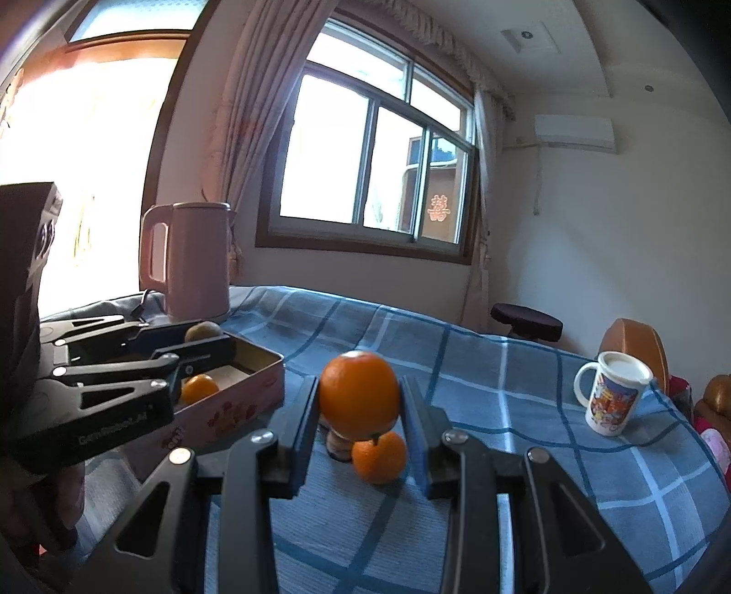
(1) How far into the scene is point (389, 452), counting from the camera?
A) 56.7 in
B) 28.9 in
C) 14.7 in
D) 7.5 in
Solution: D
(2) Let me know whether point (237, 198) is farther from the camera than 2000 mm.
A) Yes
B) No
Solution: B
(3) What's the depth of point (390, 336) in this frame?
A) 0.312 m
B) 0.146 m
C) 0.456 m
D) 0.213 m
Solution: C
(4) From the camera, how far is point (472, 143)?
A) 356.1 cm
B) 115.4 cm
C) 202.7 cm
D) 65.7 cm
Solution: C
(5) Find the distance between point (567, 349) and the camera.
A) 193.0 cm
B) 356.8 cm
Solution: A
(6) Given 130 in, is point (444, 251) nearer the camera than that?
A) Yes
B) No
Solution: A
